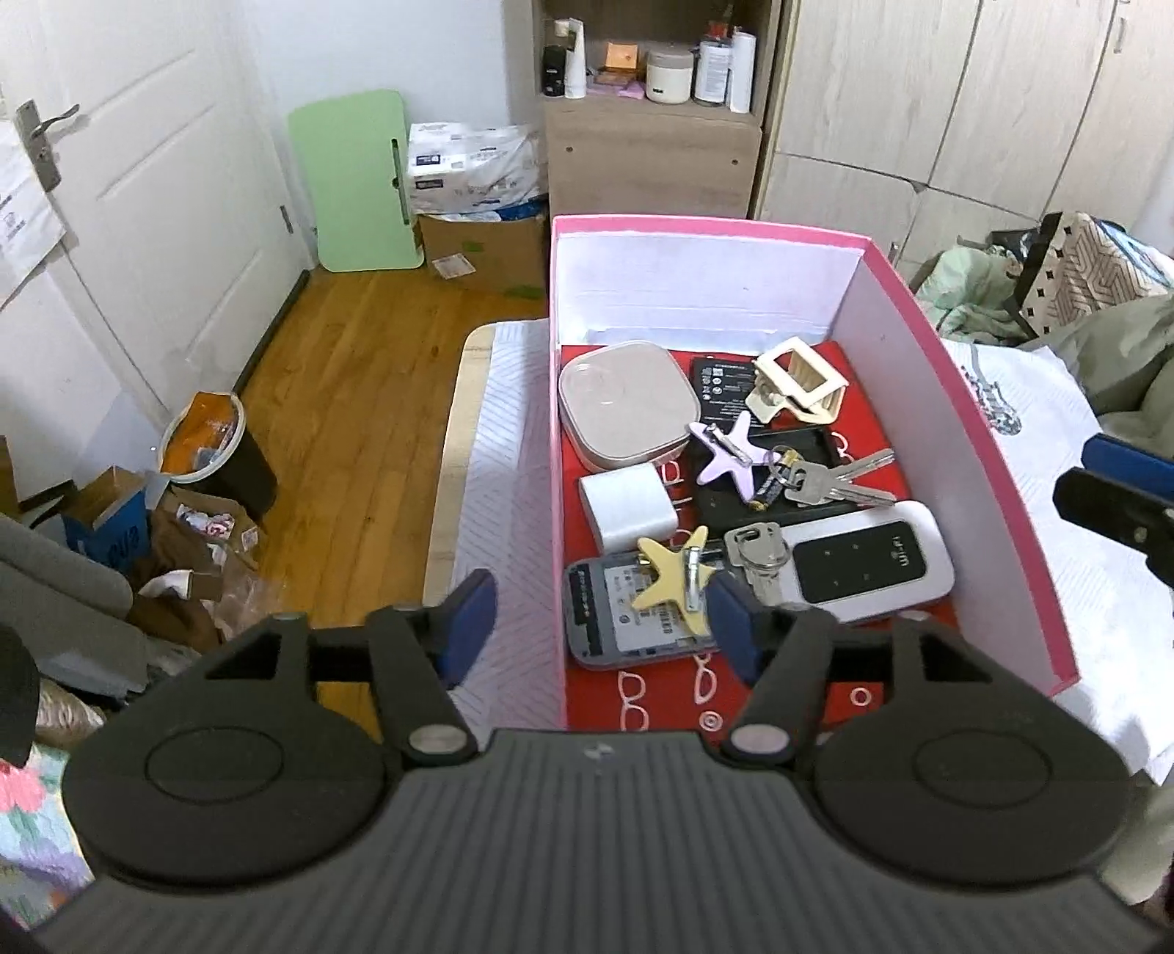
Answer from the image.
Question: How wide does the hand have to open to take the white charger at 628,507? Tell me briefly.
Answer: Looks like 4.3 centimeters.

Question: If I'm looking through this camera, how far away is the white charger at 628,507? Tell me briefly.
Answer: I'd say 27.0 centimeters.

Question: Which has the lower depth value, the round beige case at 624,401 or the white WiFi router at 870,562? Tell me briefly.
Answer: Going with the white WiFi router.

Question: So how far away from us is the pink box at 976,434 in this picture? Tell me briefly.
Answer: About 21.6 centimeters.

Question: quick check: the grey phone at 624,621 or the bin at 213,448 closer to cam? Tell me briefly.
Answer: The grey phone is the nearer one.

